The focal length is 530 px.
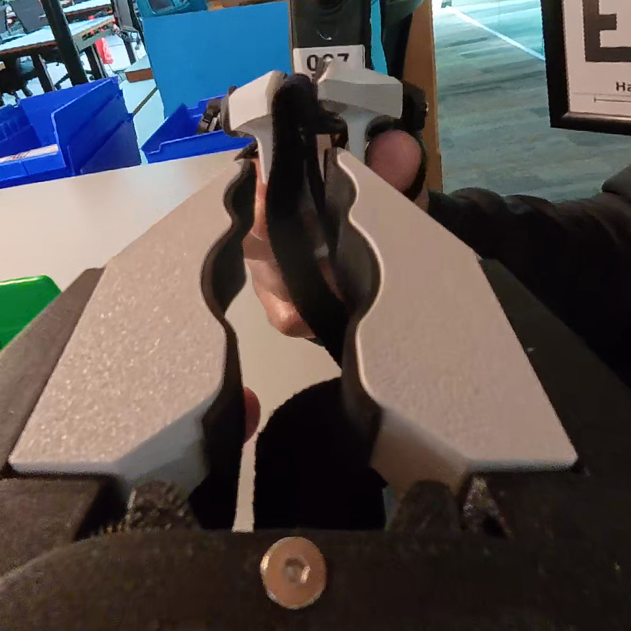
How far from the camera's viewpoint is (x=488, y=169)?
7.584ft

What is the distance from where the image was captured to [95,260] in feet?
1.57

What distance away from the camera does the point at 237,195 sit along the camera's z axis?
11.3 cm

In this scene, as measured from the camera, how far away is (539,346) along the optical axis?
8.2 cm

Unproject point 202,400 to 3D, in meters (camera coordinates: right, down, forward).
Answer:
(-0.016, 0.010, 0.073)

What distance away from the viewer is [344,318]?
0.466ft

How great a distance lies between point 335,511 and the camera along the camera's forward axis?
26.2 cm

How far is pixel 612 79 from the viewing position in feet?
1.95

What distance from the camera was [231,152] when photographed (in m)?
0.64

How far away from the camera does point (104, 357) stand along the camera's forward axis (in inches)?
3.09
